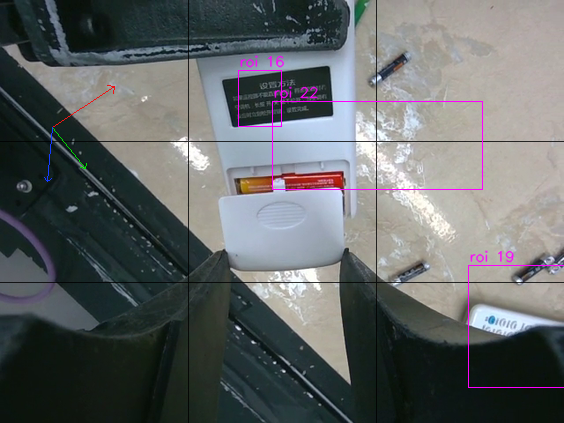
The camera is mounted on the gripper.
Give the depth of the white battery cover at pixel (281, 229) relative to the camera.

Estimated at 13.9 cm.

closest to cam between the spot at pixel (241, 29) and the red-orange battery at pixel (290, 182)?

The spot at pixel (241, 29) is the nearer one.

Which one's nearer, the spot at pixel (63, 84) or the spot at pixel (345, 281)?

That would be the spot at pixel (345, 281).

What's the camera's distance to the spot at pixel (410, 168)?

Somewhere near 34.6 cm.

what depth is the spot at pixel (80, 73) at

The depth is 34.6 cm.

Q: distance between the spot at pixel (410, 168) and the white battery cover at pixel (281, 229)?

Around 24.7 cm, point to point.

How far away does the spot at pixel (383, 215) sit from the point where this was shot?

About 35.5 cm.

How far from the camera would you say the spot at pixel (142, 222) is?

It's 37.1 cm away.

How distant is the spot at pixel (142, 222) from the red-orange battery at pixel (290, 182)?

Straight line: 28.2 cm.

